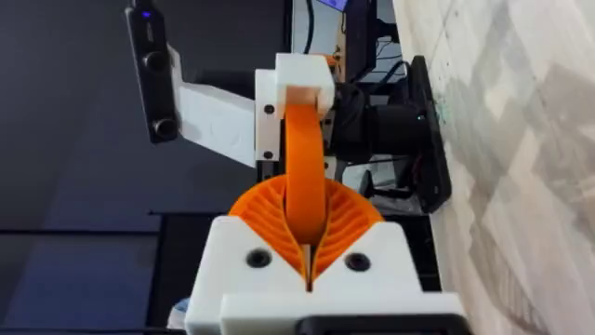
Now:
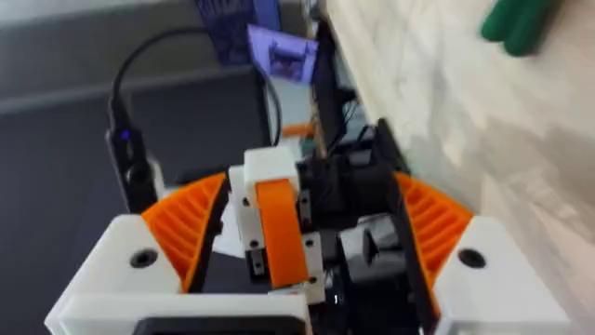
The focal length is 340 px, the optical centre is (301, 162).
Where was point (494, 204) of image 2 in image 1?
[527, 161]
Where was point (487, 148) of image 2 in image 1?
[540, 101]
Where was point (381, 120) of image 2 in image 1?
[418, 58]
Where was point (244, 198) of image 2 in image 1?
[268, 105]
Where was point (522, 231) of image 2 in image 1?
[552, 193]
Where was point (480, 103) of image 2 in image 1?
[548, 49]
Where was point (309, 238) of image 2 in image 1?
[326, 161]
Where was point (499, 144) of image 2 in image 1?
[557, 98]
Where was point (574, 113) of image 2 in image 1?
out of view
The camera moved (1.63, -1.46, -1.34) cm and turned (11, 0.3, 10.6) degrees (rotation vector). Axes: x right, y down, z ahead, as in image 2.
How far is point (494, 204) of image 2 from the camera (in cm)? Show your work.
Match in image 1: (527, 161)
Lens distortion: small
With the camera's turn undone = (527, 161) rotated by (-11, -0.3, -10.6) degrees = (528, 185)
Parallax in x = 528 - 494 = 34 px
Pixels from centre = 528 - 301 = 227 px
Depth = (focal length × move right - pixels from centre × move ahead) / parallax = (340 × 1.63 - 227 × (-1.34)) / 34 = (554.2 - (-304.18)) / 34 = 858.38 / 34 = 25.2 cm
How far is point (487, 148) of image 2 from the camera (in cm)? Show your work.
Match in image 1: (540, 101)
Lens distortion: small
With the camera's turn undone = (540, 101) rotated by (-11, -0.3, -10.6) degrees = (522, 125)
Parallax in x = 522 - 487 = 35 px
Pixels from centre = 522 - 301 = 221 px
Depth = (focal length × move right - pixels from centre × move ahead) / parallax = (340 × 1.63 - 221 × (-1.34)) / 35 = (554.2 - (-296.14)) / 35 = 850.34 / 35 = 24.3 cm
